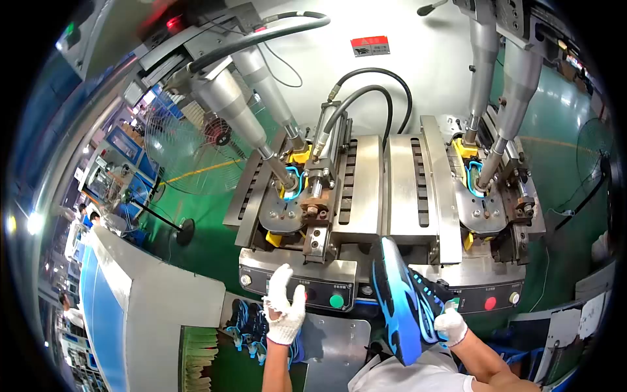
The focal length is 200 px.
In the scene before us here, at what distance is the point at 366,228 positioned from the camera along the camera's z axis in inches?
19.83

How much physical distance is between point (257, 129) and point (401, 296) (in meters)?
0.428

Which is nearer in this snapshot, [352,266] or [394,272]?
[394,272]

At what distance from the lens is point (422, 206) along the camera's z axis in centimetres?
47.7

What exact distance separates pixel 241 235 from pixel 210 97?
405mm

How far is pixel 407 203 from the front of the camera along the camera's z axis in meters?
0.496

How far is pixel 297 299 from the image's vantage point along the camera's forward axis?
0.392 metres

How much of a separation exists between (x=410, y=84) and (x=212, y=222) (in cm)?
238.0

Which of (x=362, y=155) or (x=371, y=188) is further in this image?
(x=362, y=155)

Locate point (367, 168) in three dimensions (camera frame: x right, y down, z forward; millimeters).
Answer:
(149, -109, 586)

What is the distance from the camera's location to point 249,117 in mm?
386

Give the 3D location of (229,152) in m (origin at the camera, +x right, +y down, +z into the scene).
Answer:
(-0.467, -0.280, 0.969)

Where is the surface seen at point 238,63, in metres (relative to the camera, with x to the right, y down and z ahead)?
(-0.196, -0.353, 0.379)

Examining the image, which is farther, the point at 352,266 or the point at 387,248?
the point at 352,266

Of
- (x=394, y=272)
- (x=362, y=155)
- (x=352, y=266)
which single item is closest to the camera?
(x=394, y=272)

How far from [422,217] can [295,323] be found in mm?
392

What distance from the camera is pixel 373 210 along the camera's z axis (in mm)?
521

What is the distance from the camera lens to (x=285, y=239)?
652 millimetres

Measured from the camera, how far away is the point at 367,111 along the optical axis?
29.00 inches

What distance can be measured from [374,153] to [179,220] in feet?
8.938

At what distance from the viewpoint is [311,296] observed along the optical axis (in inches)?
22.40

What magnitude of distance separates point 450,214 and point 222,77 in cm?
57.9

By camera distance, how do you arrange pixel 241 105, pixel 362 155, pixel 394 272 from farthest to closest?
pixel 362 155, pixel 241 105, pixel 394 272
